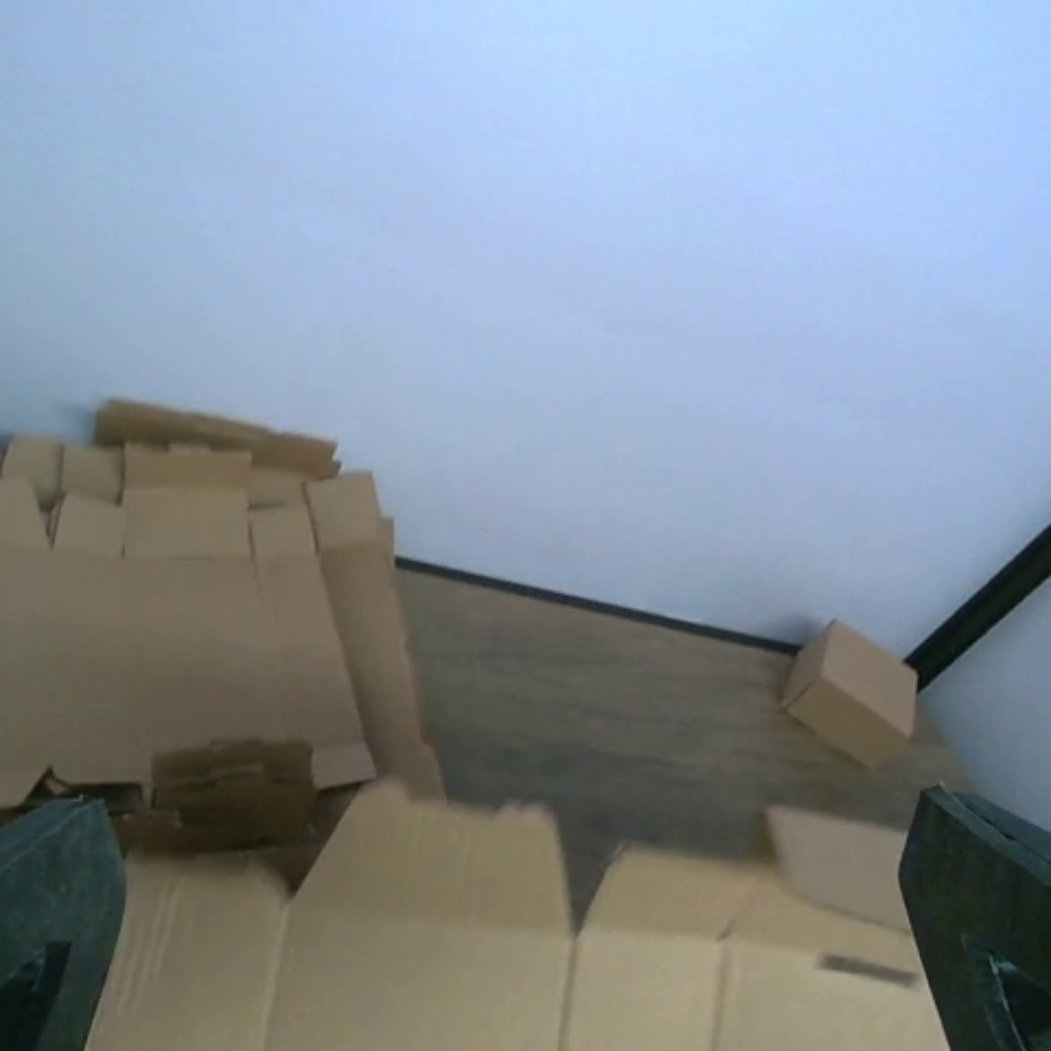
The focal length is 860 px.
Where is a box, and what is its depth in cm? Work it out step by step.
Position in the image: (852, 690)
Edge pixels: (797, 657), (912, 733)
Apparent size = sqrt((912 - 797)^2 + (733 - 657)^2) = 138 px
Physical size: about 13.1 cm
Distance = focal length * physical size / apparent size = 860 * 13.1 / 138 = 81.6 cm
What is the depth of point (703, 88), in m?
0.562
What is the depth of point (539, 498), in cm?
78.1
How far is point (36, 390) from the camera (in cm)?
63.2
